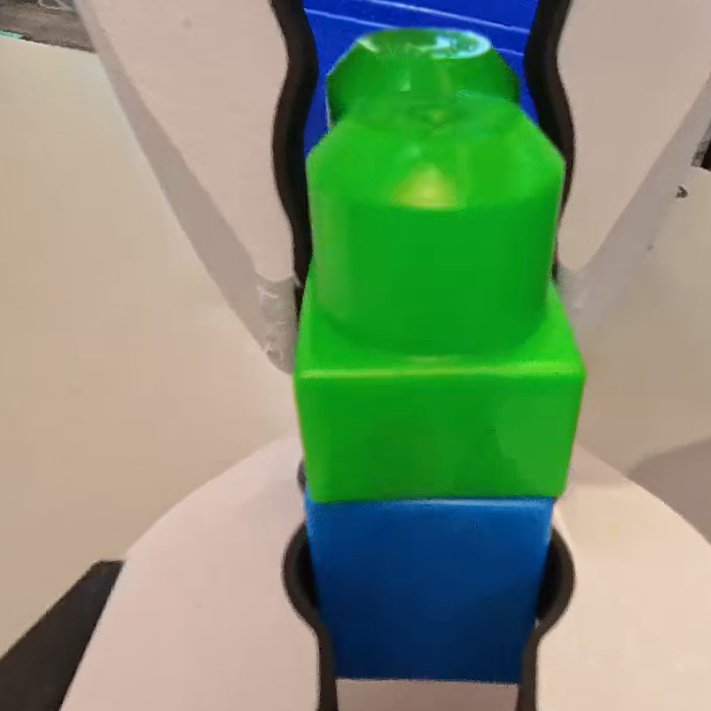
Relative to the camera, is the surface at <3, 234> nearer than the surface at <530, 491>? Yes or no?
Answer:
No.
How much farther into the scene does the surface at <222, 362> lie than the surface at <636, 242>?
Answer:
About 24.8 centimetres.
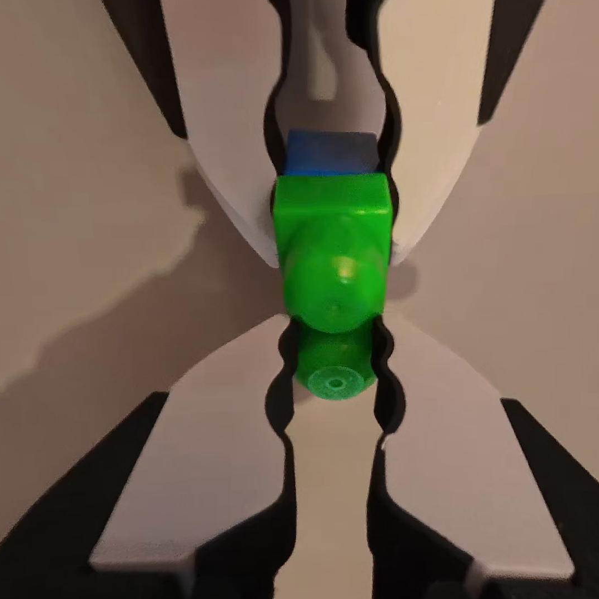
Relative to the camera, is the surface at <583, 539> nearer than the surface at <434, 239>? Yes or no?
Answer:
Yes.
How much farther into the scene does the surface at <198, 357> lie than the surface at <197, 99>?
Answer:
About 14.5 centimetres.
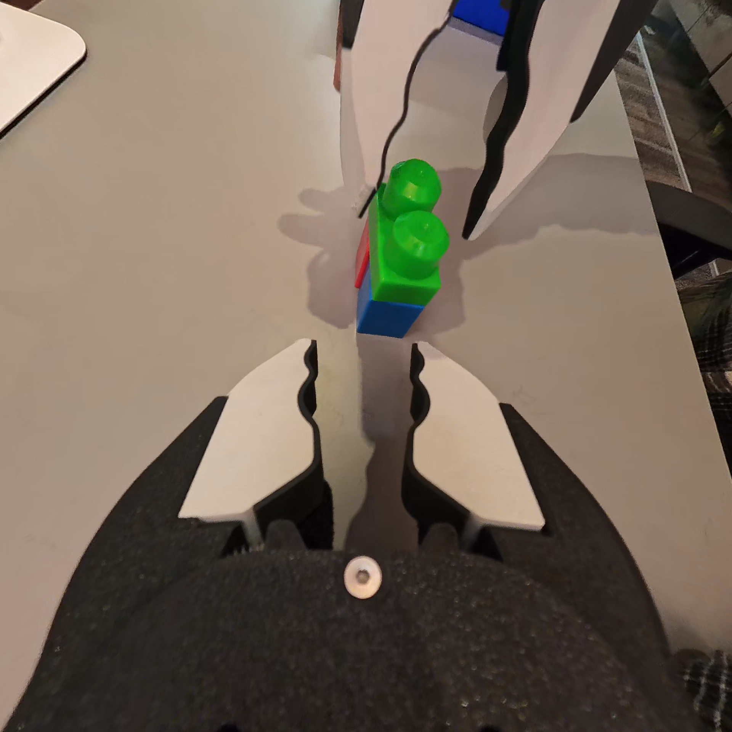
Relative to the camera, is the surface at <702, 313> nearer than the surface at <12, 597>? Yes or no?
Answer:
No.
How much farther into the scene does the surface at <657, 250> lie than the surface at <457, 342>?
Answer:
About 8.7 centimetres.
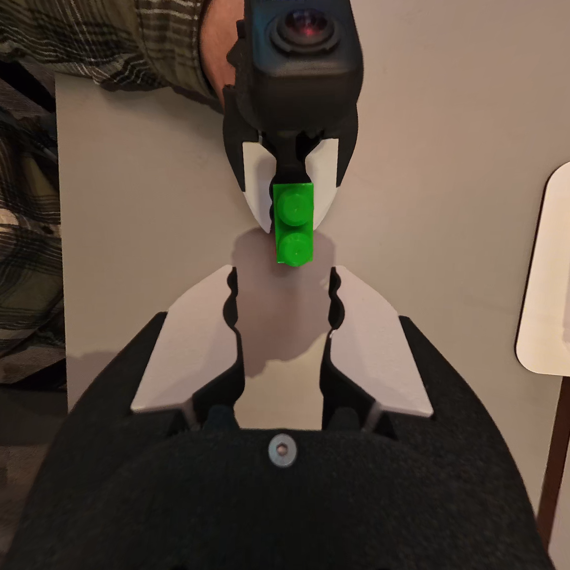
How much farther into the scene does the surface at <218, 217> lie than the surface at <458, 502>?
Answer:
About 22.5 centimetres.
